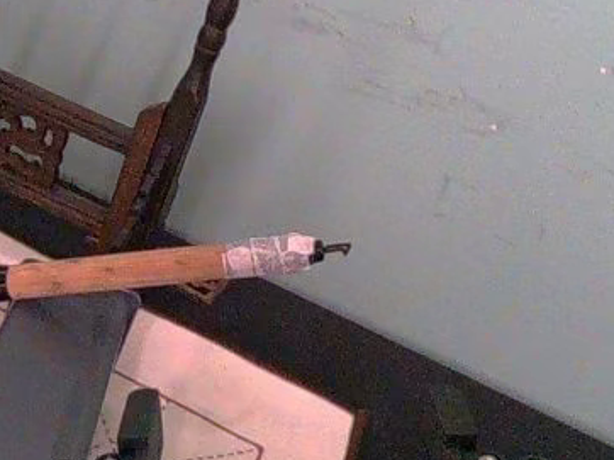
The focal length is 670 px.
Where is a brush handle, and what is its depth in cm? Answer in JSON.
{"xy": [292, 252], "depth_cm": 23.9}
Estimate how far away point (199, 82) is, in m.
0.298
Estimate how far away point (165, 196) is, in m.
0.318
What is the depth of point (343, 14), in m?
0.385
